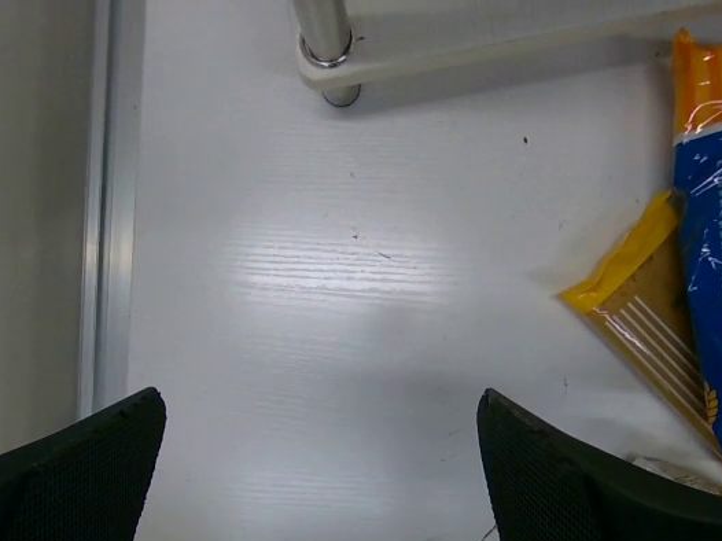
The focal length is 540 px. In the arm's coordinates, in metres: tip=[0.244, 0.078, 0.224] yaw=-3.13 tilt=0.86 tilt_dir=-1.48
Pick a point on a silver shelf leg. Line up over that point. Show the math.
Silver shelf leg: pixel (325, 28)
Spot straight below the gripper: (362, 350)
Gap right in the picture ~ -0.014 m
Gap up in the picture ~ 0.163 m
Picture right, in the arm's axes = (cos(yaw), sin(yaw)) = (cos(-3.13), sin(-3.13)) = (-1.000, -0.012)
Picture up, in the arm's axes = (-sin(yaw), cos(yaw)) = (0.012, -1.000)
Move = gap right * picture right + gap up * picture up = -0.014 * (-1.000, -0.012) + 0.163 * (0.012, -1.000) = (0.016, -0.163) m
Target = tip + move = (0.244, 0.078) + (0.016, -0.163) = (0.260, -0.085) m
Length of the move = sqrt(0.016**2 + (-0.163)**2) = 0.164 m
Lined up to begin with (within 0.02 m)? 0.164 >= 0.02, so no
